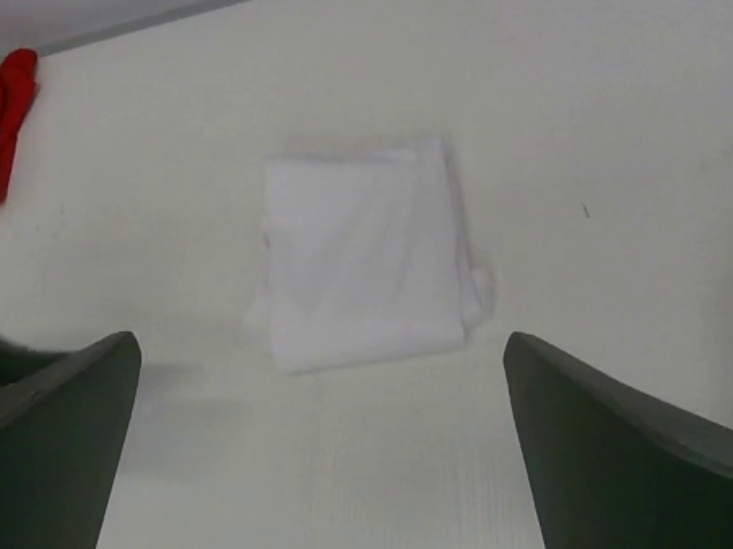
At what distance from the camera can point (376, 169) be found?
0.534 m

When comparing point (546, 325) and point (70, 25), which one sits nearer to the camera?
point (546, 325)

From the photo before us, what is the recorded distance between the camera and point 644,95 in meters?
0.513

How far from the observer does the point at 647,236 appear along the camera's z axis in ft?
1.567

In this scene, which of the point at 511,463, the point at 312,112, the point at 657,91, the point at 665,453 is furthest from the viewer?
the point at 312,112

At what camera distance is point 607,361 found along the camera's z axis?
46.0cm

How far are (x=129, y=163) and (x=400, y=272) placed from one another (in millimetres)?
368

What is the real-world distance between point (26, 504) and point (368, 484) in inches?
16.46

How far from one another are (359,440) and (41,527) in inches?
16.34

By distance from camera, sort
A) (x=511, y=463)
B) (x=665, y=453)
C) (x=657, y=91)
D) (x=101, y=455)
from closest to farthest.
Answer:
(x=665, y=453) < (x=101, y=455) < (x=511, y=463) < (x=657, y=91)

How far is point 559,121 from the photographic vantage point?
0.530 m

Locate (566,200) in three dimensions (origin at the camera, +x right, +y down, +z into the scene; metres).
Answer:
(0.155, -0.058, 0.506)

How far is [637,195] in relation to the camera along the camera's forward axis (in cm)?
49.0

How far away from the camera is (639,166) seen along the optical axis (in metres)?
0.497

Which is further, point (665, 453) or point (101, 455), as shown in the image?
point (101, 455)

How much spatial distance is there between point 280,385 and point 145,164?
0.997ft

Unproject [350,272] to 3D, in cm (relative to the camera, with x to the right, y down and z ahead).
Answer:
(-1.3, -0.2, 50.5)

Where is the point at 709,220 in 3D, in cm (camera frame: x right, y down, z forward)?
(24.4, -3.9, 46.8)

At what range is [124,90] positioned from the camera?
725 millimetres

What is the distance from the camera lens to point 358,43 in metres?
0.626

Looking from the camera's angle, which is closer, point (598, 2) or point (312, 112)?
point (598, 2)

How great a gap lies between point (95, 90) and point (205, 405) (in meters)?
0.431

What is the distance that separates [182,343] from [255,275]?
9.5cm
